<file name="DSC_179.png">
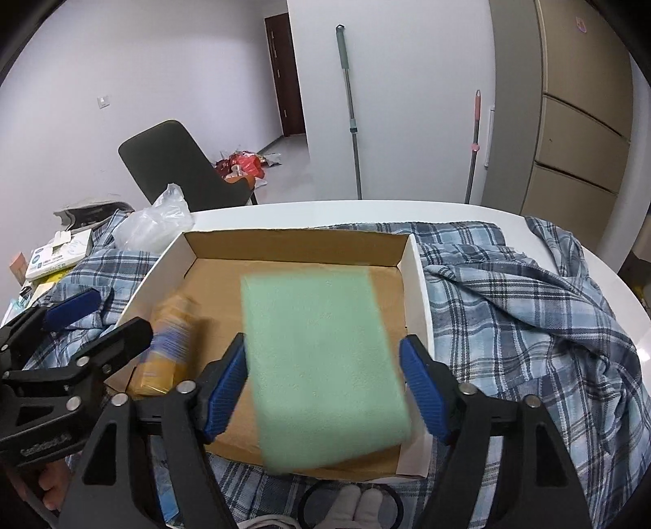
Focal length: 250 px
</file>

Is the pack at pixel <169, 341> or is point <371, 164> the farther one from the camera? point <371, 164>
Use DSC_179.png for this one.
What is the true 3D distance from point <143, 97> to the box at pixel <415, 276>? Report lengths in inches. 87.0
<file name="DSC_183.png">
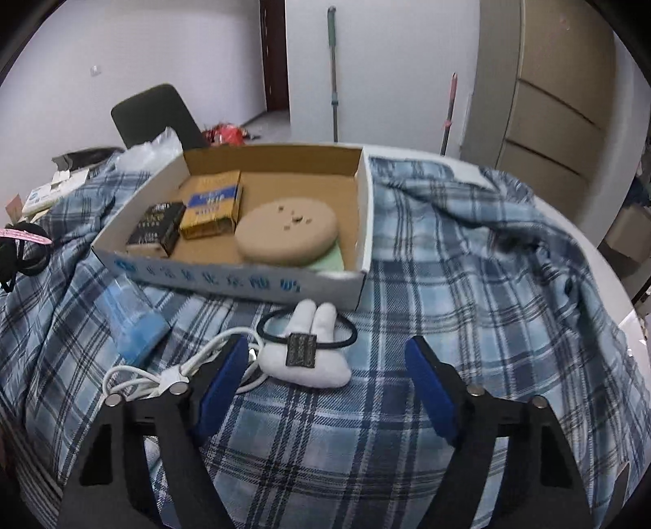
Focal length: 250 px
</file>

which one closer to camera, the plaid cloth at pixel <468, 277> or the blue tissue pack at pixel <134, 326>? blue tissue pack
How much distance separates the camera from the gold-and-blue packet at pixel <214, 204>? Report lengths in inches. 8.6
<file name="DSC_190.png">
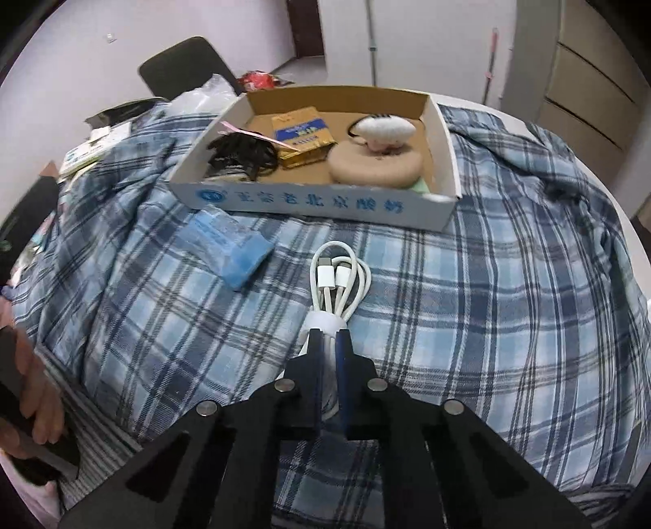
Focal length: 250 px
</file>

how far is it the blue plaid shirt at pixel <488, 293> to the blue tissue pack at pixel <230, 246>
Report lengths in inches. 7.2
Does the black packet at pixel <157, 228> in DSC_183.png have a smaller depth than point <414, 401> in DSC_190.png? no
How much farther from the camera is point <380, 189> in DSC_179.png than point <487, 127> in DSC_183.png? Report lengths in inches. 20.0
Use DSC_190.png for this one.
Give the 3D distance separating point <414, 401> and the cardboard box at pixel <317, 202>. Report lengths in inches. 5.7
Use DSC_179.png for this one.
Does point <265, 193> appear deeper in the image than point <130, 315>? yes
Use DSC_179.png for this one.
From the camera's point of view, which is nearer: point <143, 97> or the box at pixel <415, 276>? box at pixel <415, 276>
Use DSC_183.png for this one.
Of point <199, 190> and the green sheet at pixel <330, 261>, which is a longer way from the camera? point <199, 190>
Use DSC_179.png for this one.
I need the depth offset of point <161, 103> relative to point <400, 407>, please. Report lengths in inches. 50.5
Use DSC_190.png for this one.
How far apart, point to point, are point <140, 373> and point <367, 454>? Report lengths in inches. 6.8
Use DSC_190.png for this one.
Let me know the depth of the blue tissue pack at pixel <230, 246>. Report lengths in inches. 6.2
